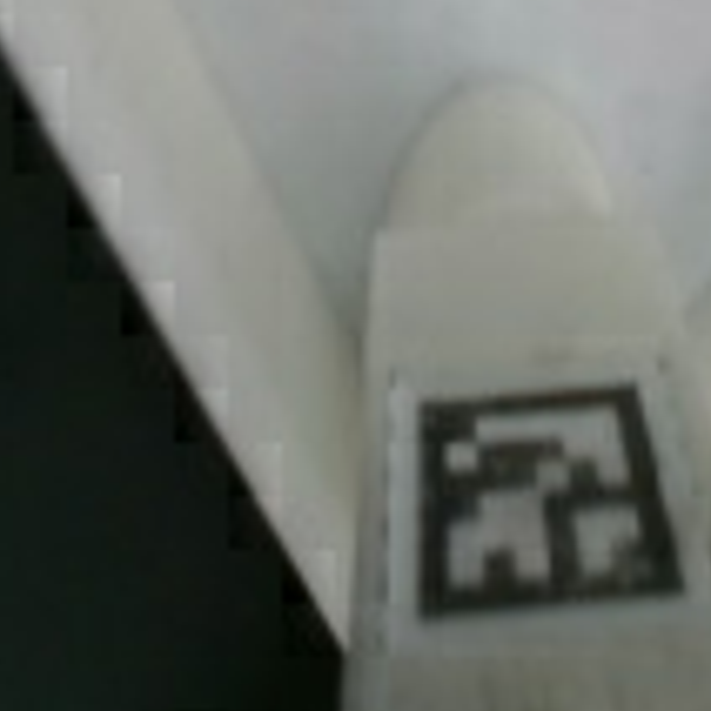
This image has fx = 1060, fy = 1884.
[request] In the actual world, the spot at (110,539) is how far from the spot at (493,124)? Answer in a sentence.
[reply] Going straight from the spot at (110,539) to the spot at (493,124) covers 6.6 cm.
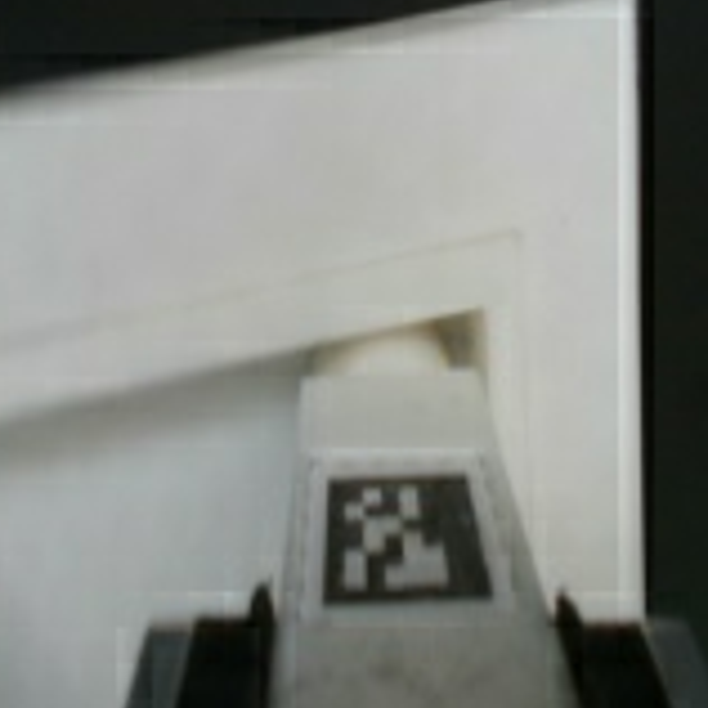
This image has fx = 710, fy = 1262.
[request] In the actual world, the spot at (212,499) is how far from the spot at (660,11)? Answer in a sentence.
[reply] Going straight from the spot at (212,499) to the spot at (660,11) covers 11.3 cm.
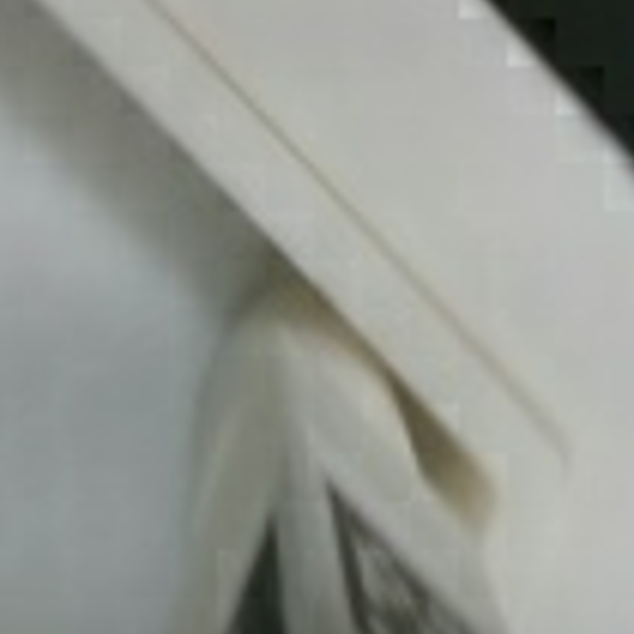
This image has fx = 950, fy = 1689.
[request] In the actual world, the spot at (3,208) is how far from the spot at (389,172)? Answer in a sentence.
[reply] Going straight from the spot at (3,208) to the spot at (389,172) covers 6.3 cm.
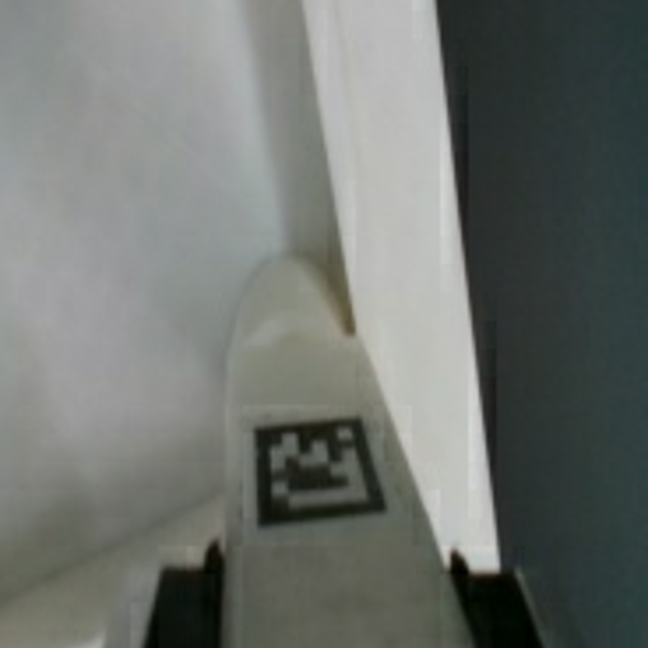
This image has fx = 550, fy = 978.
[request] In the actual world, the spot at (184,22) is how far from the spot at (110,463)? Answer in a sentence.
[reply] Going straight from the spot at (184,22) to the spot at (110,463) covers 7.8 cm.
